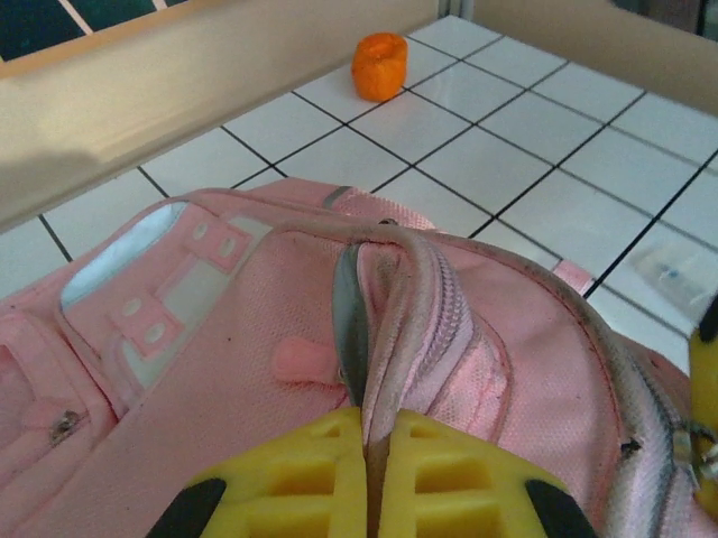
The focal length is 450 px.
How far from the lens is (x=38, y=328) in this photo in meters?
0.259

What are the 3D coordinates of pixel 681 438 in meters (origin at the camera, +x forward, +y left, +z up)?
(0.092, -0.068, -0.035)

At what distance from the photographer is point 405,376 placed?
0.082 m

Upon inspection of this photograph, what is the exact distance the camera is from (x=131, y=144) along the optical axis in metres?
0.467

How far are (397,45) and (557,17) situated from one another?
261mm

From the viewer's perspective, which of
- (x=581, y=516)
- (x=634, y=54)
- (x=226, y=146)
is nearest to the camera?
(x=581, y=516)

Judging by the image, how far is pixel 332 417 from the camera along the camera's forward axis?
3.39 inches

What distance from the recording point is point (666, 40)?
1.687 feet

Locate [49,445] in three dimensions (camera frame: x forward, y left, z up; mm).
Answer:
(221, 155, -88)

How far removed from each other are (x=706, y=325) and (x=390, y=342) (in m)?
0.074

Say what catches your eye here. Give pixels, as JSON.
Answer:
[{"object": "student bag", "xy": [214, 371]}]

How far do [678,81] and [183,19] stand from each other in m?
0.560

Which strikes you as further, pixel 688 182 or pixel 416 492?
pixel 688 182

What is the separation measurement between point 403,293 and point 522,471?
0.132ft

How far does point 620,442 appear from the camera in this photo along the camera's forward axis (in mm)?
90

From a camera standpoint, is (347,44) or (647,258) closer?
(647,258)

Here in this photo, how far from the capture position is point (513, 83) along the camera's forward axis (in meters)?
0.531

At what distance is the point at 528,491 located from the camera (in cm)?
6.2
